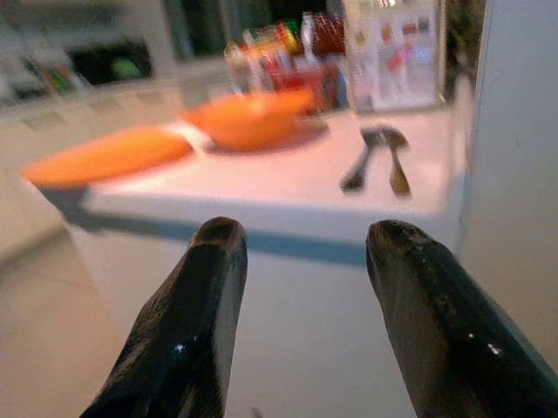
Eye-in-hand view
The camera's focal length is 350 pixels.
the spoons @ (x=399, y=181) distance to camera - 0.33 metres
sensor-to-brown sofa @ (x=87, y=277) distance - not in view
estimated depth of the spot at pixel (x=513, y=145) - 0.23 metres
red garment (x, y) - not in the image
